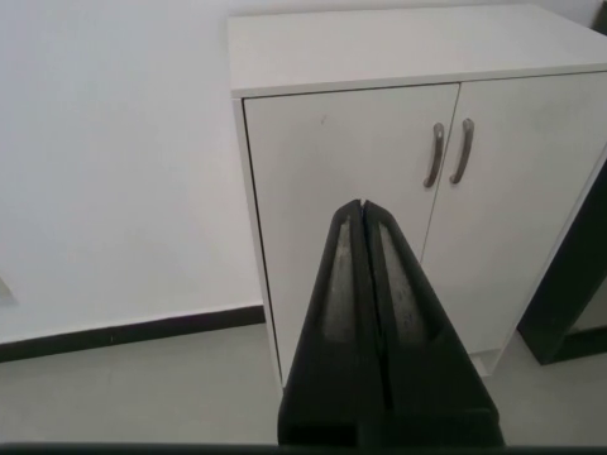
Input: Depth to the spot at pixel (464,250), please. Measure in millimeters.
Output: The depth is 691 mm.
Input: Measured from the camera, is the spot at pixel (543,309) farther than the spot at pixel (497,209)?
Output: Yes
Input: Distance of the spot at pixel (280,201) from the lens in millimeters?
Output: It's 540 mm away.
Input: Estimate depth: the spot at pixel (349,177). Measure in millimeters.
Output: The depth is 540 mm.
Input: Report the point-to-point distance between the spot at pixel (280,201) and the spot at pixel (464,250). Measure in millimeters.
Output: ~351 mm
